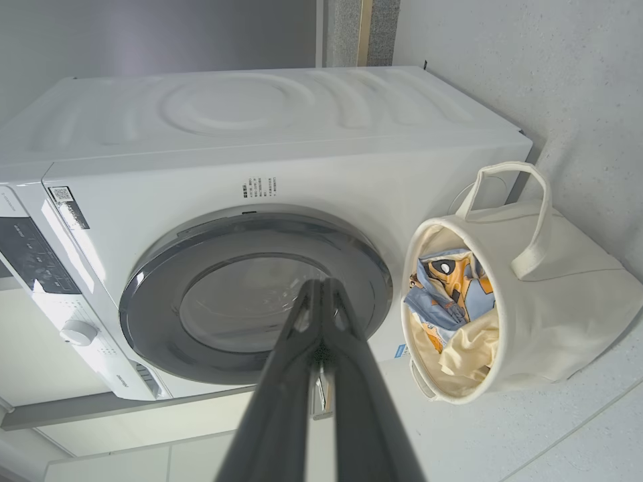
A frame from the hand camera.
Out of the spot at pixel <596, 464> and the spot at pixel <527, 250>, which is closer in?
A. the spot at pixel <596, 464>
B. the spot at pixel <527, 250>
B. the spot at pixel <527, 250>

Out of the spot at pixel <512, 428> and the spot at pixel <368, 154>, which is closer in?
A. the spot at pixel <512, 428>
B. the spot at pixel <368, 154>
B. the spot at pixel <368, 154>

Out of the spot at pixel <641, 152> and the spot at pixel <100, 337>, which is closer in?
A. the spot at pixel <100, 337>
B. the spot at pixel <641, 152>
B. the spot at pixel <641, 152>

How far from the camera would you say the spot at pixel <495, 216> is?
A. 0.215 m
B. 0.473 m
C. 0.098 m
B. 0.473 m

